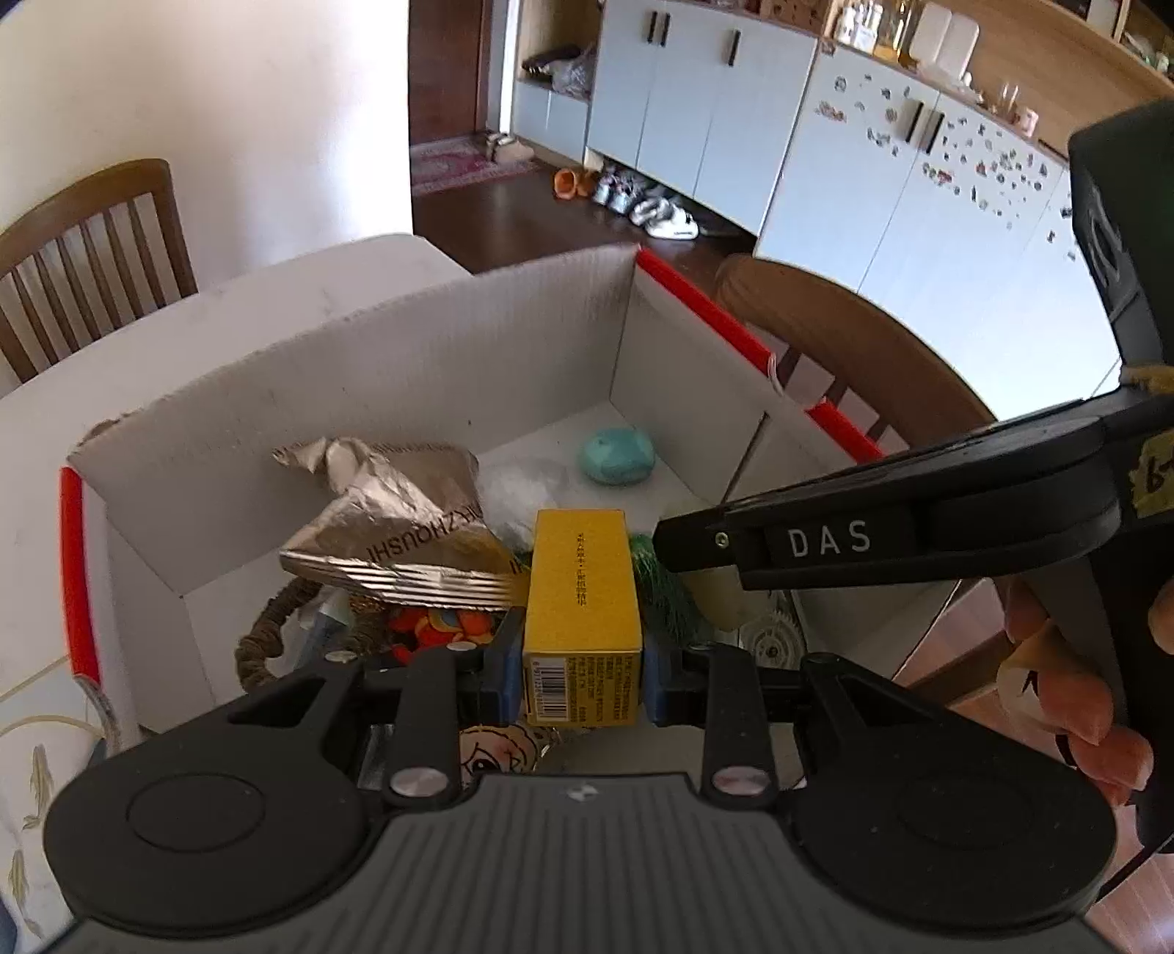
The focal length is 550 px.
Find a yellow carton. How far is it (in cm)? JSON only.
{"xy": [580, 601], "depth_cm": 13.9}
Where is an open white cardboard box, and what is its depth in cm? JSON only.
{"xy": [412, 366], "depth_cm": 22.9}
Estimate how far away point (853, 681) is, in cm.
8.5
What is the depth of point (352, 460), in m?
0.18
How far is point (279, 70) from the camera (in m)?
0.69
